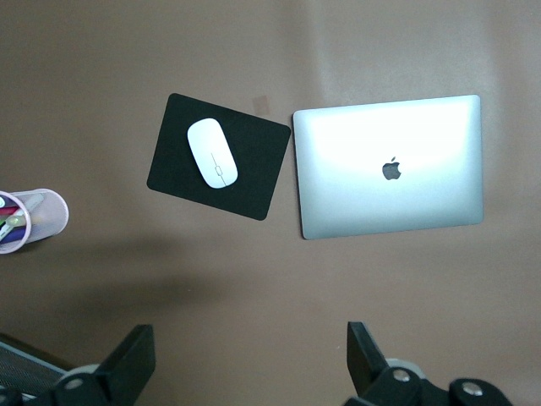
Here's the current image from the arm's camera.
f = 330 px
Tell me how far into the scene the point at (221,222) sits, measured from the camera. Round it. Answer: 55 cm
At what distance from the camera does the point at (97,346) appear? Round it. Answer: 58 cm
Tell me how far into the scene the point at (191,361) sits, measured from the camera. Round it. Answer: 58 cm
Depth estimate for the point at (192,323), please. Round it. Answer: 57 cm
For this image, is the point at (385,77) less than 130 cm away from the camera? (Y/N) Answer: Y
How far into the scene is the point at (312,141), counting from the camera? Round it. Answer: 53 cm
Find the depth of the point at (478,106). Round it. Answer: 52 cm
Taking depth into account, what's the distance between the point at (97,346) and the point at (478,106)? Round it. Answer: 76 cm
